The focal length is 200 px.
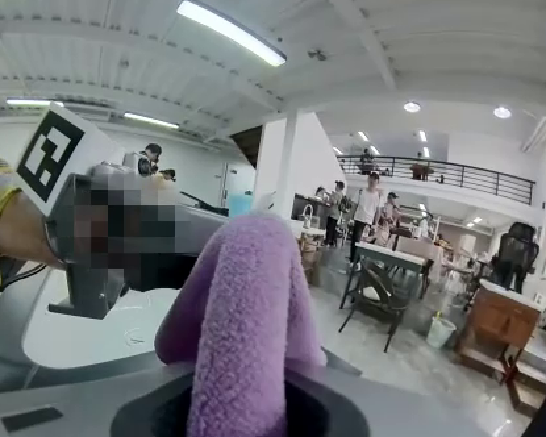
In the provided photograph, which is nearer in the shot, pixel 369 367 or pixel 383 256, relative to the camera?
pixel 369 367

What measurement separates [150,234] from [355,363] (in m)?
1.690

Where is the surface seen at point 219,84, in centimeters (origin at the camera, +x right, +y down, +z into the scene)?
(-83.4, -230.2, 309.5)

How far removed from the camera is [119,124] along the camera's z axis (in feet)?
12.380

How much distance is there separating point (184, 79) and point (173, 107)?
3.632ft

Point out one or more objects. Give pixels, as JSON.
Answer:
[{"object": "cloth", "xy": [244, 353]}]

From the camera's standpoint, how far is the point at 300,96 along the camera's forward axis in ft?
10.418

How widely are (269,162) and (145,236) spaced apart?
4.261m

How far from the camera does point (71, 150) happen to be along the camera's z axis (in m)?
0.086

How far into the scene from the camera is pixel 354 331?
5.586 feet

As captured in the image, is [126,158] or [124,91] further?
[124,91]

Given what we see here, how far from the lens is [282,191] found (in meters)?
3.357

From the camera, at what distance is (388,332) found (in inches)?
68.96

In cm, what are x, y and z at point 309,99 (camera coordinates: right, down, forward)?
(60.8, -189.2, 304.8)

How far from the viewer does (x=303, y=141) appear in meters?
3.675

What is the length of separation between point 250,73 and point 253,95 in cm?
40.7

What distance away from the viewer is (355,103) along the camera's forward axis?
8.721ft

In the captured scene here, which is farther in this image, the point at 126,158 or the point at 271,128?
the point at 271,128
